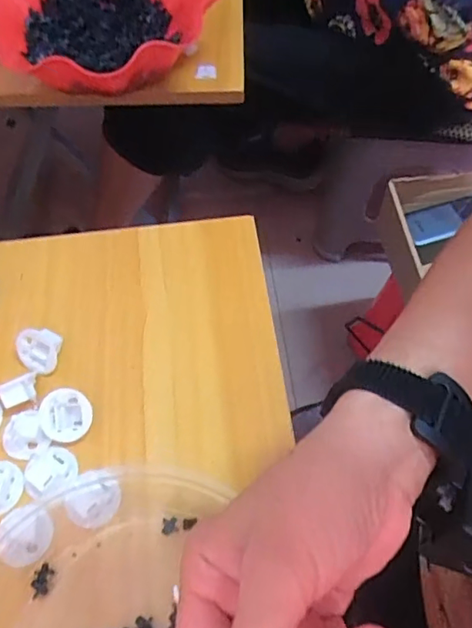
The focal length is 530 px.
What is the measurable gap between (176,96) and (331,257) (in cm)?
58.4

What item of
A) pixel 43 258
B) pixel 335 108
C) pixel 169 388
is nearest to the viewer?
pixel 169 388

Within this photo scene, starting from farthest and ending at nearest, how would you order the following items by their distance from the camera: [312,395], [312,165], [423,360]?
1. [312,165]
2. [312,395]
3. [423,360]

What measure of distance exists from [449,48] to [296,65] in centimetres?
20.4

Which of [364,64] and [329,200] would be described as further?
[329,200]

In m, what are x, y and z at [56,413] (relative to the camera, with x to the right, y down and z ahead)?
(-0.115, 0.064, 0.341)

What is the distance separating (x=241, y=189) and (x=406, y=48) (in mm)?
555

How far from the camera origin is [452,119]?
736mm

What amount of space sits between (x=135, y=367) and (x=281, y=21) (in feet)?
1.765

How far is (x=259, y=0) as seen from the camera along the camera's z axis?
677 millimetres

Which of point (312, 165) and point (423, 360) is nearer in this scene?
point (423, 360)

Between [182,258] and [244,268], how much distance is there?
51 mm

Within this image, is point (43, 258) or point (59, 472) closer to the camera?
point (59, 472)

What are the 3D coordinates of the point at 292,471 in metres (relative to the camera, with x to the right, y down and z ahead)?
(0.022, 0.062, 0.209)

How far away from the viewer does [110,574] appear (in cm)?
30.4

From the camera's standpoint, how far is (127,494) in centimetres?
32.1

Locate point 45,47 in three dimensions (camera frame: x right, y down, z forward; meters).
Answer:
(-0.189, -0.265, 0.528)

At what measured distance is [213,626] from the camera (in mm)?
203

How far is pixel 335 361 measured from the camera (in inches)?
36.69

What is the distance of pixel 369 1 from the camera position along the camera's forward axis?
0.608 m

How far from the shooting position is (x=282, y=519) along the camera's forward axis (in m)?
0.194

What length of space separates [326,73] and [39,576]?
68.5 cm

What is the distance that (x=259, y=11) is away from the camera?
27.09 inches
